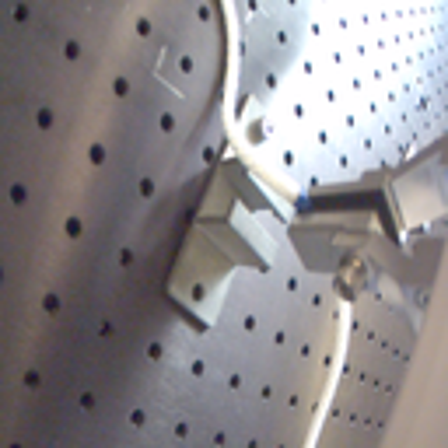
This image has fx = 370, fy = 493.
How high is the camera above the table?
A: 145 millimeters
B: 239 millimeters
A

